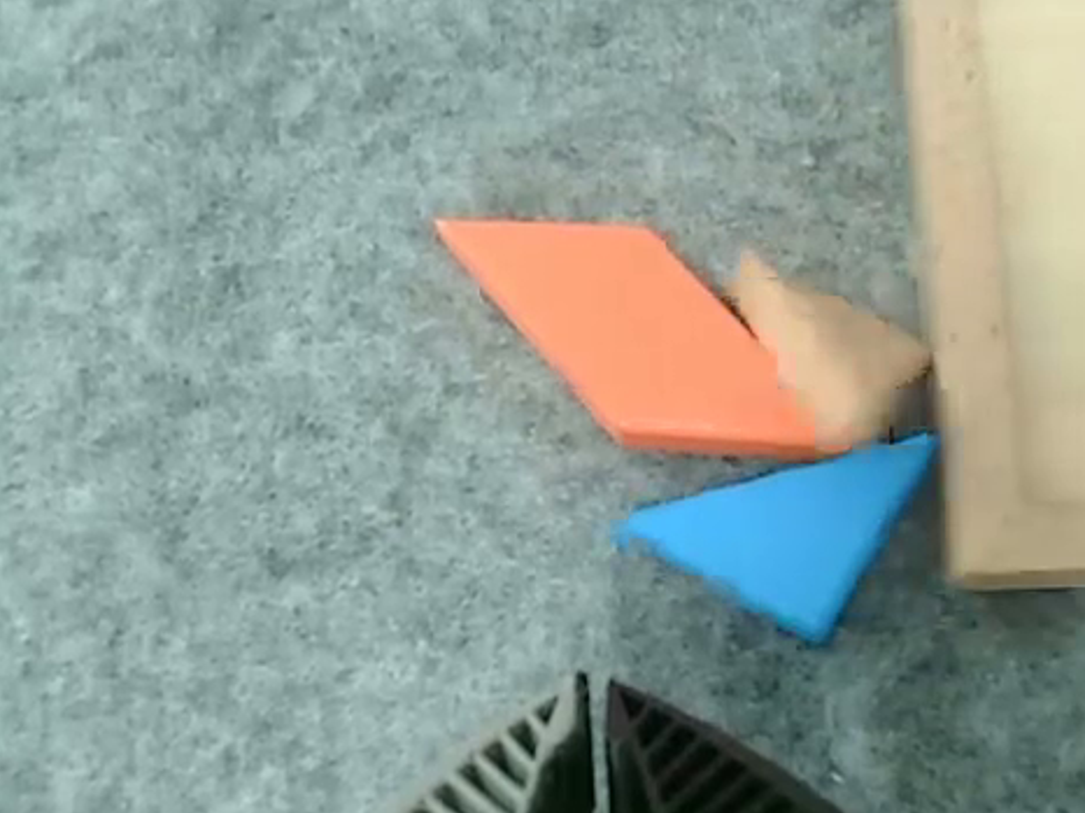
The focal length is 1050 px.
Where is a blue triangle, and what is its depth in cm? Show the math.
Pixel: (788, 539)
Edges: (772, 473), (817, 642)
Size in the image = √((817 − 772)² + (642 − 473)²) = 175 px
Physical size ≈ 2.5 cm
Distance = focal length × physical size / size in the image = 1050 × 2.5 / 175 = 15.0 cm
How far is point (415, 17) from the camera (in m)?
0.188
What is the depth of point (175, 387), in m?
0.173
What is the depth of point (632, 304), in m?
0.160
